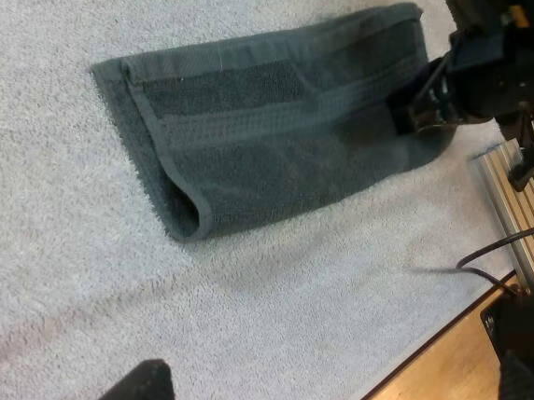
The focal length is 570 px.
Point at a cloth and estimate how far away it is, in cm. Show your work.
Pixel: (247, 132)
Endpoints: (260, 35), (296, 214)
Span in pixels = sqrt((296 - 260)**2 + (214 - 35)**2) = 183 px
Real span ~ 14.3 cm
Distance from the camera = focal length * real span / span in pixels = 570 * 14.3 / 183 = 44.5 cm
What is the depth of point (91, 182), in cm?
33.4
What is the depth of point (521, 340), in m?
0.490
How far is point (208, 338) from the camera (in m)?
0.355
